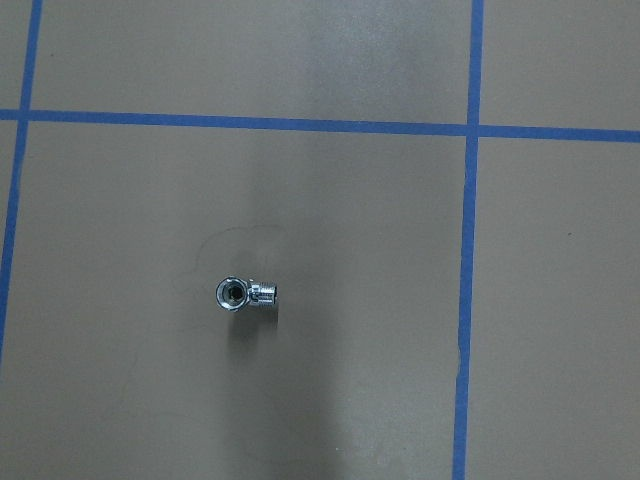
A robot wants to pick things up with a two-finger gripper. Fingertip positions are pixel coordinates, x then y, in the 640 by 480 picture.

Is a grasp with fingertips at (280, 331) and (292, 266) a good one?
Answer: No

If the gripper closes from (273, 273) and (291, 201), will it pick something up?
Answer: No

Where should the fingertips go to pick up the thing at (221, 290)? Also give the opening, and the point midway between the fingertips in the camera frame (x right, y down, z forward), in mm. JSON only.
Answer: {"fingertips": [[248, 321], [253, 264]], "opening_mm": 45, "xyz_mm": [-55, 44, 367]}

